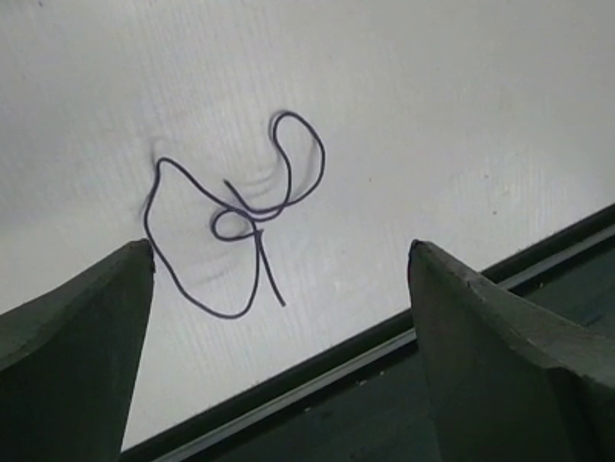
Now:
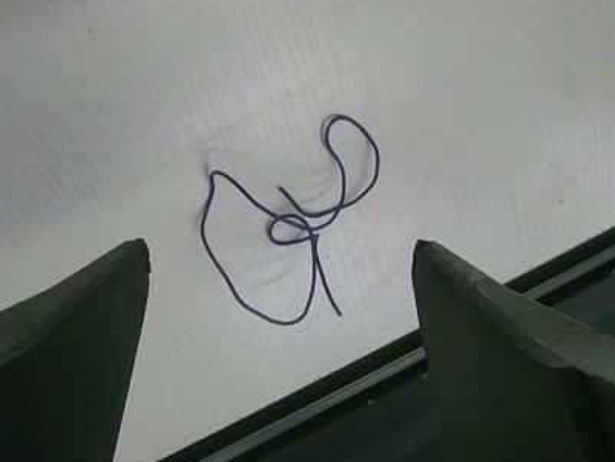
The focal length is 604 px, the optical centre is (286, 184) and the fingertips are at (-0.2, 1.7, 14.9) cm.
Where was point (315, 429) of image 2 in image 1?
[250, 438]
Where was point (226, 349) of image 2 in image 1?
[164, 347]
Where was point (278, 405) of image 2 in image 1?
[214, 412]
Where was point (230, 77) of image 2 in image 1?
[182, 65]
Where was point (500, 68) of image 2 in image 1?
[442, 77]
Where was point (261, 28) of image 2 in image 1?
[215, 18]
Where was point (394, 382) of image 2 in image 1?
[333, 390]
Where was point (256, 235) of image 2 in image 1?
[200, 229]
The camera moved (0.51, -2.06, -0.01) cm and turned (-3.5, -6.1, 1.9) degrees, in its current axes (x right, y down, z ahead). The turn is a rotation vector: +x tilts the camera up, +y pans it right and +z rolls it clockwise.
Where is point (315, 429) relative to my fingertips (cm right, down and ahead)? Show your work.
Same point in image 1: (250, 438)
Lens distortion: small
Without the rotation = (250, 438) rotated by (3.5, 6.1, -1.9) degrees = (322, 396)
Disparity in y = 396 - 429 = -33 px
Pixels from centre = 396 - 184 = 212 px
Depth = (focal length × move down - pixels from centre × move ahead) / disparity = (604 × (-2.06) - 212 × (-0.01)) / (-33) = (-1244.24 - (-2.12)) / (-33) = -1242.12 / (-33) = 37.6 cm
Right of the camera = (x - centre x) × depth / focal length = (315 - 286) × 37.6 / 604 = 1.8 cm
Down from the camera = (y - centre y) × depth / focal length = (429 - 184) × 37.6 / 604 = 15.3 cm
From the fingertips = (right, down, depth) - fingertips = (1.8, 15.3, 37.6) - (-0.2, 1.7, 14.9) = (2.0, 13.6, 22.7) cm
Would closing now pinch that exact spot? no
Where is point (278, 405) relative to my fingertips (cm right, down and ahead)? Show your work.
Same point in image 1: (214, 412)
Lens distortion: small
Without the rotation = (214, 412) rotated by (3.5, 6.1, -1.9) degrees = (286, 371)
Disparity in y = 371 - 405 = -34 px
Pixels from centre = 371 - 184 = 187 px
Depth = (focal length × move down - pixels from centre × move ahead) / disparity = (604 × (-2.06) - 187 × (-0.01)) / (-34) = (-1244.24 - (-1.87)) / (-34) = -1242.37 / (-34) = 36.5 cm
Right of the camera = (x - centre x) × depth / focal length = (278 - 286) × 36.5 / 604 = -0.5 cm
Down from the camera = (y - centre y) × depth / focal length = (405 - 184) × 36.5 / 604 = 13.4 cm
From the fingertips = (right, down, depth) - fingertips = (-0.5, 13.4, 36.5) - (-0.2, 1.7, 14.9) = (-0.3, 11.7, 21.6) cm
Would closing now pinch that exact spot? no
